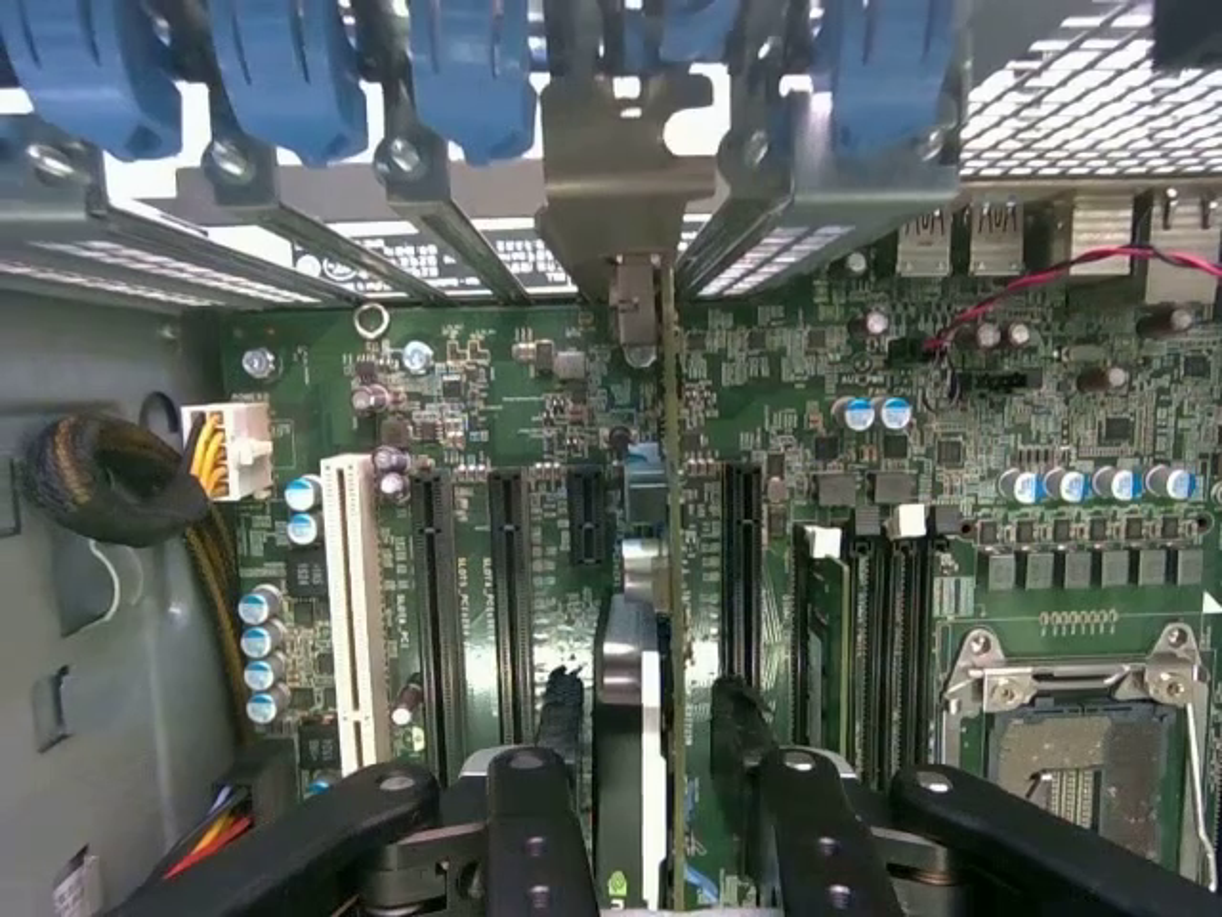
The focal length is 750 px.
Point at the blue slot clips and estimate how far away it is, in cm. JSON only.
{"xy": [287, 77], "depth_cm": 7.3}
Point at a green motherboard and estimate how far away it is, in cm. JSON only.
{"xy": [860, 344], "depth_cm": 19.9}
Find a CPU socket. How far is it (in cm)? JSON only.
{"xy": [1089, 746], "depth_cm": 21.0}
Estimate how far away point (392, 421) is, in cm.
19.8
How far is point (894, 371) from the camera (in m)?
0.20
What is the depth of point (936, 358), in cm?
19.0
